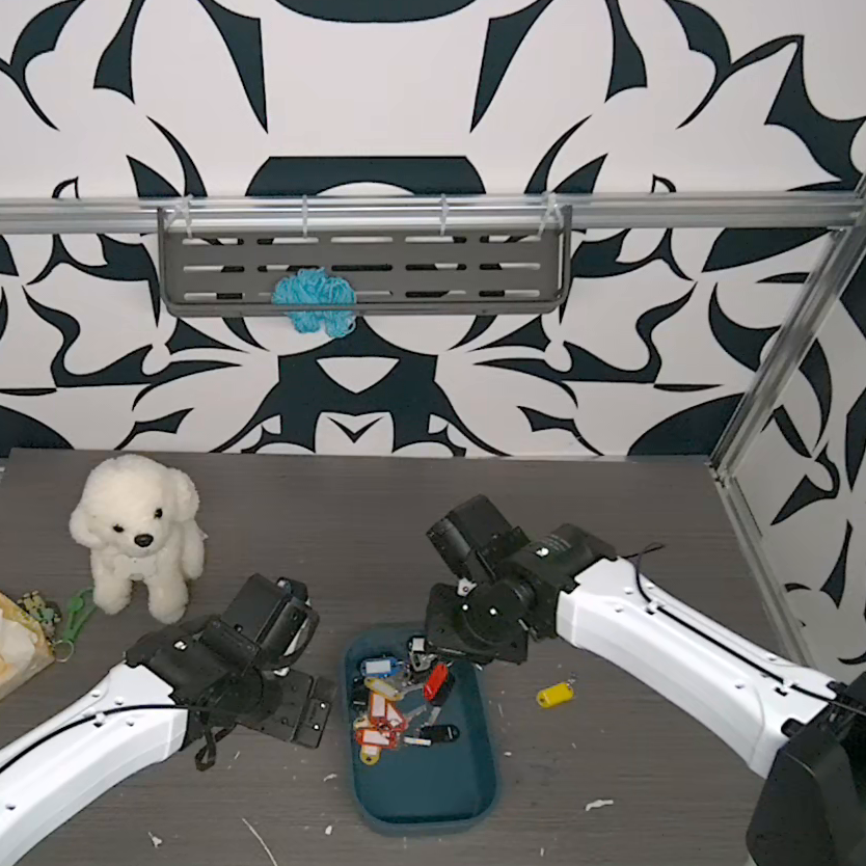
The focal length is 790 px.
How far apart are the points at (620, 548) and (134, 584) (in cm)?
65.5
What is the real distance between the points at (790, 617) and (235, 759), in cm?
80.3
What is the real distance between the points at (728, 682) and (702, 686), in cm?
1.6
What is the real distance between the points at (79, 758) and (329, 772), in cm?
46.5
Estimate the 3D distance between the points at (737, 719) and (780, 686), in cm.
3.2
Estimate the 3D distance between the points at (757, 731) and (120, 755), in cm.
40.0
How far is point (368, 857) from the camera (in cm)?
85.9
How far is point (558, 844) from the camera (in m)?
0.86
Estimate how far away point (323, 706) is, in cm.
75.4
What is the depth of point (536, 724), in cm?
96.5
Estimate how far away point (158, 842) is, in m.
0.86
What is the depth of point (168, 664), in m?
0.58
